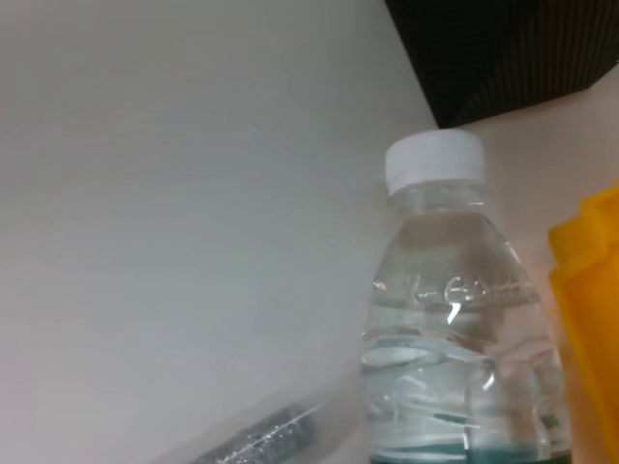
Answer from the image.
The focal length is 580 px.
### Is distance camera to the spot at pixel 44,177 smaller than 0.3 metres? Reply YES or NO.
YES.

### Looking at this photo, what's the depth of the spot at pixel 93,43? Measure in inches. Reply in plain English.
The estimated depth of the spot at pixel 93,43 from the camera is 8.9 inches.

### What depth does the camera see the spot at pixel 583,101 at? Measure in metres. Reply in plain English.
The spot at pixel 583,101 sits 0.244 metres from the camera.

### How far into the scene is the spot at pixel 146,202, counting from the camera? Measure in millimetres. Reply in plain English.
The distance between the lens and the spot at pixel 146,202 is 211 millimetres.

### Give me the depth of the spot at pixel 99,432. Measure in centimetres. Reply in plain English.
The estimated depth of the spot at pixel 99,432 from the camera is 19.0 centimetres.

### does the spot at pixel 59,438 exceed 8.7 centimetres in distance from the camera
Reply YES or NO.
YES.

